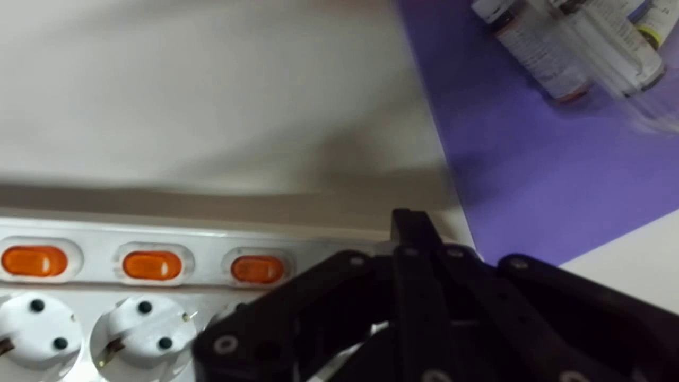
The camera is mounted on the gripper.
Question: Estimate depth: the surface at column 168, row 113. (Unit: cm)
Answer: 18.5cm from the camera.

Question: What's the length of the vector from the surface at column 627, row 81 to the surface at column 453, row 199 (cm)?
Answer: Approximately 10.4cm.

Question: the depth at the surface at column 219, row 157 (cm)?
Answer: The surface at column 219, row 157 sits about 19.2cm away.

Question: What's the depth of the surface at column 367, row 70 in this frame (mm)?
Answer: Looks like 205mm.

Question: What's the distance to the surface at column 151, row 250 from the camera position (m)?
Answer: Somewhere near 0.150m.

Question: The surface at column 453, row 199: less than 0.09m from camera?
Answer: No

